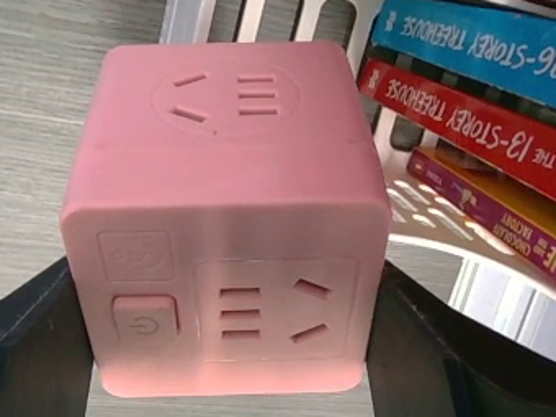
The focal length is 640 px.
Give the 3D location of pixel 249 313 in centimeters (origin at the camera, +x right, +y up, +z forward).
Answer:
(-0.6, -2.0, 12.6)

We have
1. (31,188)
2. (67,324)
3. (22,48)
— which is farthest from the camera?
(31,188)

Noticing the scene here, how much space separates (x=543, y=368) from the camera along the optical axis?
8.2cm

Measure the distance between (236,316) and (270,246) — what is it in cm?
1.9

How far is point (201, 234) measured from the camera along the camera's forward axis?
0.112 m

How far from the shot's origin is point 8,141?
0.258m

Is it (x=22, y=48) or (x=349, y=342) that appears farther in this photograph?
(x=22, y=48)

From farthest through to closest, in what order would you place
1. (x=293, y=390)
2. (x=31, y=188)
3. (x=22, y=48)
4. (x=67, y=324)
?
(x=31, y=188) > (x=22, y=48) > (x=293, y=390) > (x=67, y=324)

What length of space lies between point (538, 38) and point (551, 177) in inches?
1.56

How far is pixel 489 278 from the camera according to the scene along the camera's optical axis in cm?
35.3

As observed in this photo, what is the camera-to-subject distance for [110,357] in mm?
131

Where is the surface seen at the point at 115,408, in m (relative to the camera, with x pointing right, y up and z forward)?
(-0.082, -0.100, 0.319)

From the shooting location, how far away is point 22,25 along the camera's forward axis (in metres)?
0.243

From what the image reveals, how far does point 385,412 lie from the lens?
0.424 feet

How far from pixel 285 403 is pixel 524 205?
0.175m

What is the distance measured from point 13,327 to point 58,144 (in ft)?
0.605

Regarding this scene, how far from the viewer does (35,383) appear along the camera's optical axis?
0.098 metres

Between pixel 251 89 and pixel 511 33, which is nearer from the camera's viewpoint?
pixel 251 89

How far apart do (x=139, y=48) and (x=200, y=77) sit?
0.018 metres

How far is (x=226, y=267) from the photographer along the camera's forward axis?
0.117 metres

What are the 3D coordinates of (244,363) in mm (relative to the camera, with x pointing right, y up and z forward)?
(-7, -33, 135)

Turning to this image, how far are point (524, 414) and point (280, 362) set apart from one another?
0.246 feet

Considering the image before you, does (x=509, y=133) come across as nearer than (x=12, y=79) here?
Yes
